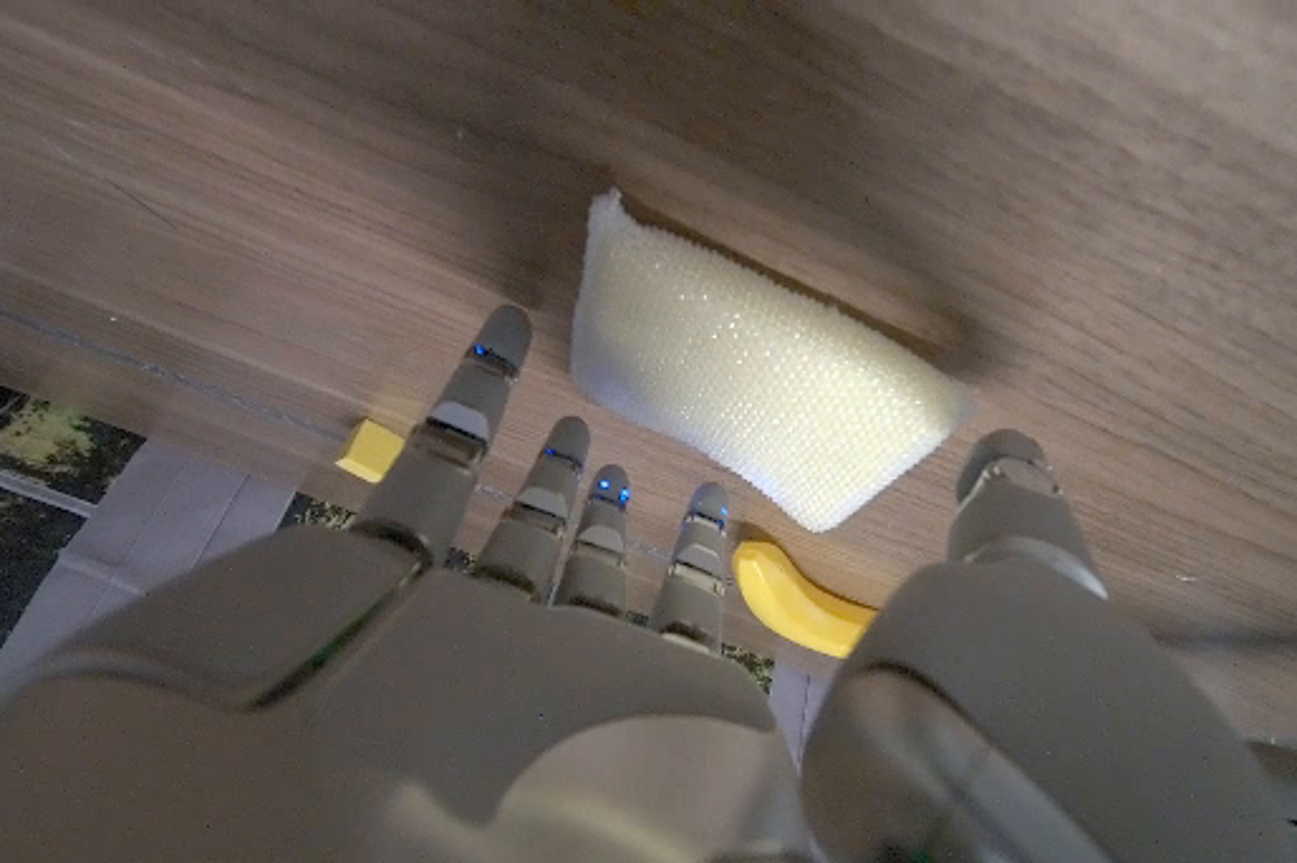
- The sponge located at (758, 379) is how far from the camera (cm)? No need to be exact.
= 15
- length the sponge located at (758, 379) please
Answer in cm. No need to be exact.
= 10
